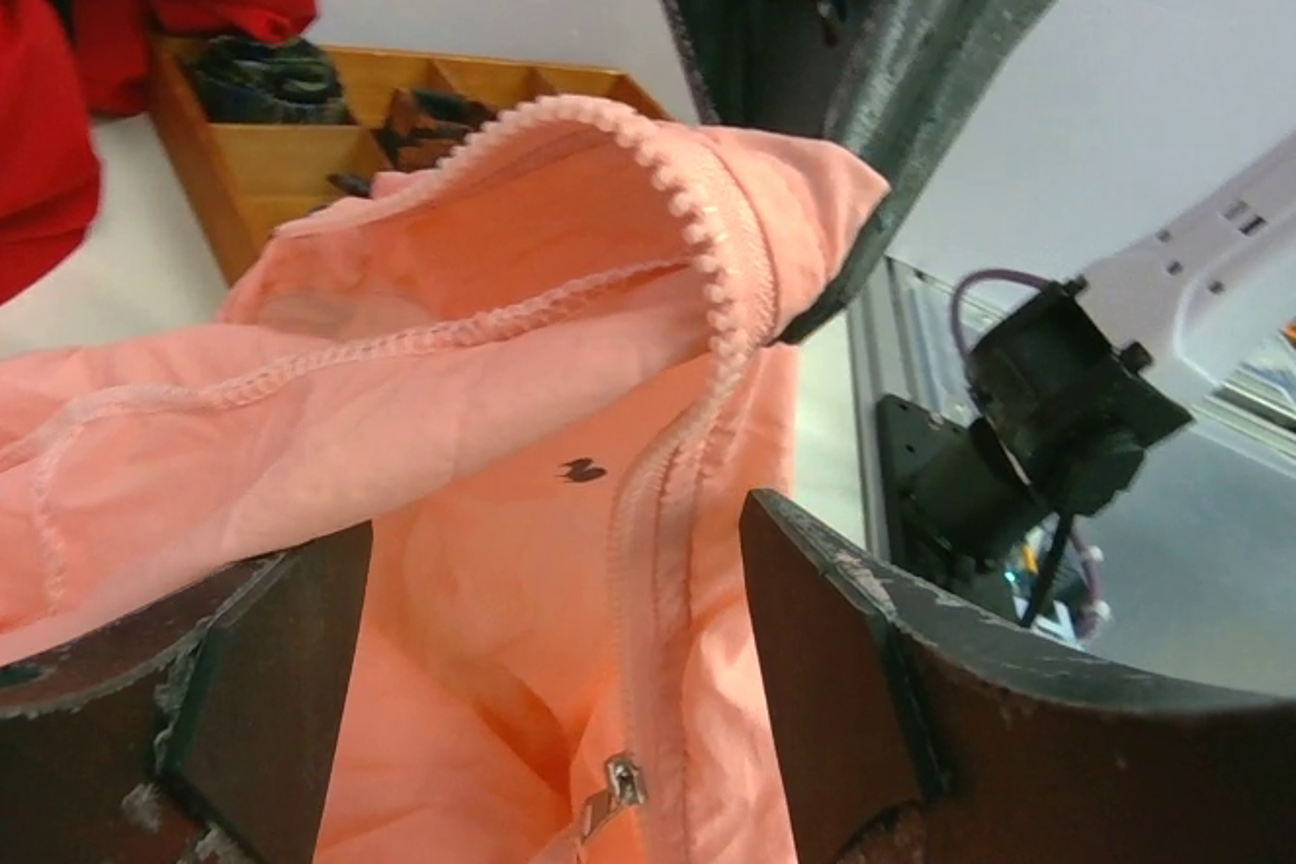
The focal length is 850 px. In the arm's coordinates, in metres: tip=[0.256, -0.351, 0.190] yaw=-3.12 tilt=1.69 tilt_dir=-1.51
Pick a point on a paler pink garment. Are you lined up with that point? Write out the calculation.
Paler pink garment: pixel (481, 374)
Going straight down, the gripper lands at: (397, 823)
Error right in the image ≈ -0.022 m (measured in the arm's xy plane; from this camera angle, the point appears right of the landing spot)
Error up in the image ≈ -0.013 m (measured in the arm's xy plane; from this camera angle, the point appears above the landing spot)
Image right, in the arm's axes = (cos(yaw), sin(yaw)) = (cos(-3.12), sin(-3.12)) = (-1.000, -0.022)
Image up, in the arm's axes = (-sin(yaw), cos(yaw)) = (0.022, -1.000)
Move = error right × image right + error up × image up = -0.022 × (-1.000, -0.022) + (-0.013) × (0.022, -1.000) = (0.022, 0.013) m
Target = tip + move = (0.256, -0.351) + (0.022, 0.013) = (0.278, -0.338) m
Length of the move = √(0.022² + 0.013²) = 0.026 m
Lined up (within 0.02 m)? 0.026 ≥ 0.02, so no
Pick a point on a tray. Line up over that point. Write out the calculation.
Tray: pixel (257, 155)
Going straight down, the gripper lands at: (397, 823)
Error right in the image ≈ -0.118 m
Error up in the image ≈ 0.310 m
Image right, in the arm's axes = (cos(yaw), sin(yaw)) = (cos(-3.12), sin(-3.12)) = (-1.000, -0.022)
Image up, in the arm's axes = (-sin(yaw), cos(yaw)) = (0.022, -1.000)
Move = error right × image right + error up × image up = -0.118 × (-1.000, -0.022) + 0.310 × (0.022, -1.000) = (0.125, -0.307) m
Target = tip + move = (0.256, -0.351) + (0.125, -0.307) = (0.381, -0.658) m
Length of the move = √(0.125² + (-0.307)²) = 0.331 m
Already lined up (within 0.02 m)? 0.331 ≥ 0.02, so no
